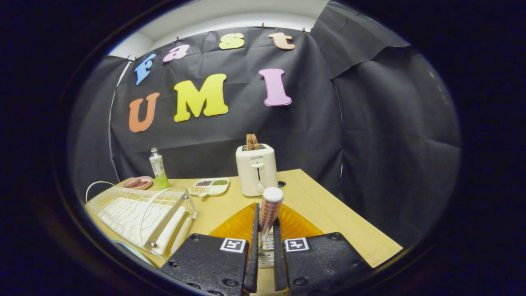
Estimate the cream toaster's real width, not how big it looks in the image. (Unit: m) Roughly is fine. Leave out the unit.
Answer:
0.12
